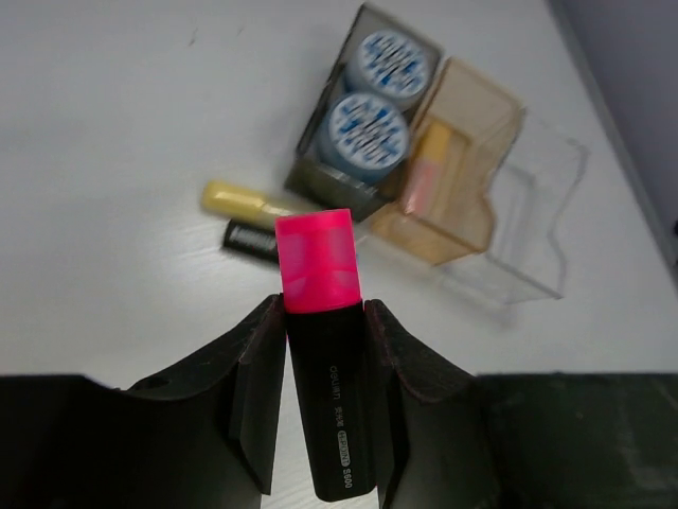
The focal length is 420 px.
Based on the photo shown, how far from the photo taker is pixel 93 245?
28.3 centimetres

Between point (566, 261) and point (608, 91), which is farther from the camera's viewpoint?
point (608, 91)

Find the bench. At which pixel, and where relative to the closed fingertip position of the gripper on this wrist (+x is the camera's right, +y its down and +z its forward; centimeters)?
[128, 127], offset (-15.5, -11.6, 16.1)

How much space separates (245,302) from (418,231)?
0.143m

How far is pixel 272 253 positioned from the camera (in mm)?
313

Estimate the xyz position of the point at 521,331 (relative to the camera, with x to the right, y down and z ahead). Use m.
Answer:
(0.169, 0.066, 0.387)

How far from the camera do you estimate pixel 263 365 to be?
0.281 ft

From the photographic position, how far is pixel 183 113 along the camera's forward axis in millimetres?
328

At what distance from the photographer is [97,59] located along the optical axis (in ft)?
1.034

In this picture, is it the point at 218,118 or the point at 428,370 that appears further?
the point at 218,118

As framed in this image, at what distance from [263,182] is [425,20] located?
0.272 meters

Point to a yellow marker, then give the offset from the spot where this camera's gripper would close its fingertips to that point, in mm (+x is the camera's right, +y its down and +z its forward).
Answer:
(238,197), offset (-71, -63, 160)

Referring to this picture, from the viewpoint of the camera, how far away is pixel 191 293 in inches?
11.70

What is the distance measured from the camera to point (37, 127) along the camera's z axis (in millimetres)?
289

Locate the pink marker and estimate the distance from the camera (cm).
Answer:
[316, 266], 13.5 cm

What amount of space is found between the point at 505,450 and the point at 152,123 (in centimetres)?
34.8

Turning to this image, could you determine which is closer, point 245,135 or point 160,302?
point 160,302

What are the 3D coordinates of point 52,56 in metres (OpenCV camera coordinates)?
(-0.215, -0.151, 0.304)

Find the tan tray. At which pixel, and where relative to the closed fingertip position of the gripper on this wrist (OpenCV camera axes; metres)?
(498,106), offset (0.150, -0.157, 0.228)

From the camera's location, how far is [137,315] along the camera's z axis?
282 millimetres

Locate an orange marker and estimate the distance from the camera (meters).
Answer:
(429, 159), 0.376 meters

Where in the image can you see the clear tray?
(540, 212)

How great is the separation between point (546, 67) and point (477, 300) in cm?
31.8
